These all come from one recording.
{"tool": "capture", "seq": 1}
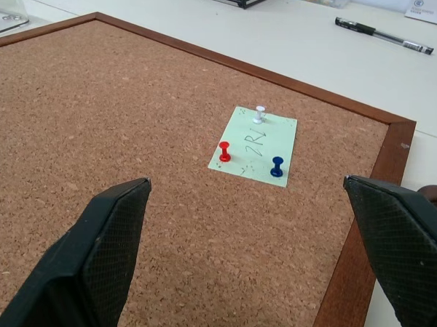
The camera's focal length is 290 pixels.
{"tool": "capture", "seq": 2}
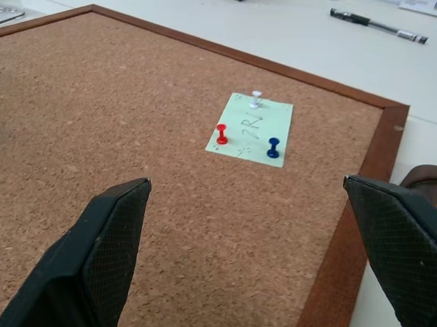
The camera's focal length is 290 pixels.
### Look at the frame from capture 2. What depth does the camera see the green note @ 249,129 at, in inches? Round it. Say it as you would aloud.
Eight inches.

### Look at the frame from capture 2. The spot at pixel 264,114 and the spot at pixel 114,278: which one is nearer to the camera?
The spot at pixel 114,278.

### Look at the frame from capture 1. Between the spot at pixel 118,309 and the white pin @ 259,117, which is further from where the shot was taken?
The white pin @ 259,117.

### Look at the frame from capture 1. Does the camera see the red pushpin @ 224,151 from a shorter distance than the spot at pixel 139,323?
No.

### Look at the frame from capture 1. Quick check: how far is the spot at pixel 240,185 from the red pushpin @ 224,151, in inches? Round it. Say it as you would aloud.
One inch.

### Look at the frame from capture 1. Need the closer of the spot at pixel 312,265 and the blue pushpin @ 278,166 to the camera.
The spot at pixel 312,265.

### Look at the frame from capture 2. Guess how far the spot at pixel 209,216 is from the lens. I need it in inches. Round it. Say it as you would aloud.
Six inches.

